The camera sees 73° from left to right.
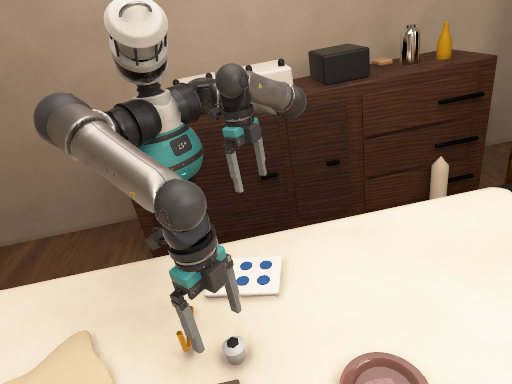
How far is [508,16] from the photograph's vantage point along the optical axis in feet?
7.86

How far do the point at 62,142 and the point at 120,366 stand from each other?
0.40 metres

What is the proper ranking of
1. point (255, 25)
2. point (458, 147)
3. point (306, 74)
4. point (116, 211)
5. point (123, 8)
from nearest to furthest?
point (123, 8) → point (458, 147) → point (255, 25) → point (306, 74) → point (116, 211)

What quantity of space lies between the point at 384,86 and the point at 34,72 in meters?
2.13

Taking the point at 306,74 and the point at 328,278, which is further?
the point at 306,74

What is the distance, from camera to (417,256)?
0.74m

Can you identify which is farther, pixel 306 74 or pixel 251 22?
pixel 306 74

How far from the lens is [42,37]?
212.2cm

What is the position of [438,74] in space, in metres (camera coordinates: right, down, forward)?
(0.992, -0.639, 1.894)

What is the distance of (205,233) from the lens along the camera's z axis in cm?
49.0

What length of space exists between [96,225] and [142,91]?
2110mm

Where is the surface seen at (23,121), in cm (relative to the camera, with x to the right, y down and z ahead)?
(-155.0, -47.0, 232.3)

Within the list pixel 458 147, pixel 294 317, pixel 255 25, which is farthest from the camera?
pixel 255 25

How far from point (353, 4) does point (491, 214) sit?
6.258 feet

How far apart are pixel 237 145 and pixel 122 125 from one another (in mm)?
305

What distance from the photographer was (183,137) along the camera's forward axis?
0.98 metres

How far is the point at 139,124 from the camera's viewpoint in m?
0.86

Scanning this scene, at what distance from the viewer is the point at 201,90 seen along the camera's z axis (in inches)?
40.52

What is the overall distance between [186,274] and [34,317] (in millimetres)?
515

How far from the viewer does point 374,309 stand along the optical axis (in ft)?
2.08

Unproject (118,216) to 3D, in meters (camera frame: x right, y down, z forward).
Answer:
(-1.072, 0.191, 2.717)

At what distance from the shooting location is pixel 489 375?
0.50 metres

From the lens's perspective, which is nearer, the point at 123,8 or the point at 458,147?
the point at 123,8
